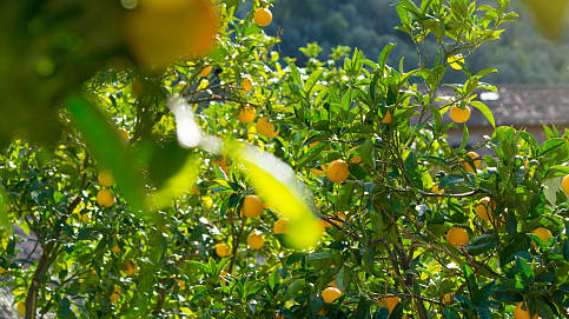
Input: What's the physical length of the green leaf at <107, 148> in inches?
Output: 3.7
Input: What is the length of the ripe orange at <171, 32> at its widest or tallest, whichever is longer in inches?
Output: 2.6
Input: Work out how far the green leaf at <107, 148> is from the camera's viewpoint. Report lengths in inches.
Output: 27.1
